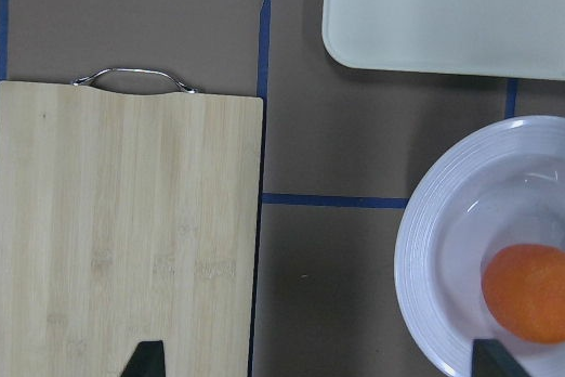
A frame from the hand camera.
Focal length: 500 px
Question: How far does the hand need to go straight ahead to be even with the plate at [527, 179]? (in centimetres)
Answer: 30.7

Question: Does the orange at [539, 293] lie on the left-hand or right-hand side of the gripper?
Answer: right

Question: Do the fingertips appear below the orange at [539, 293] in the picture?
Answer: yes

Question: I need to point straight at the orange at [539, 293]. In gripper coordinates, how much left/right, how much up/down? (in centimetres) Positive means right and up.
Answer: (+20.5, -7.0)

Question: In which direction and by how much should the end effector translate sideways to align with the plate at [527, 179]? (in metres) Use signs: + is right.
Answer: +0.218

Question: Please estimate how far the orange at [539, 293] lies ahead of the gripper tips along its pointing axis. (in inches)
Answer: 9.9

